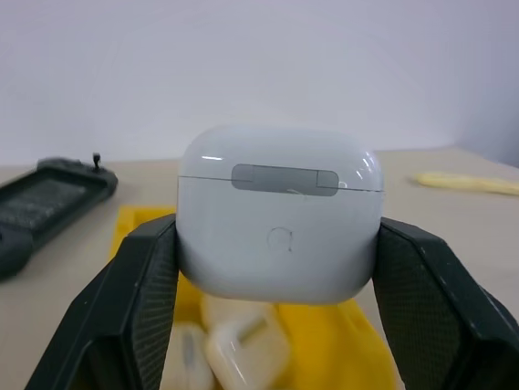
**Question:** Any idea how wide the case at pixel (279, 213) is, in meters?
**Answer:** 0.050

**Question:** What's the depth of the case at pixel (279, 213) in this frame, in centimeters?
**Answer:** 8.6

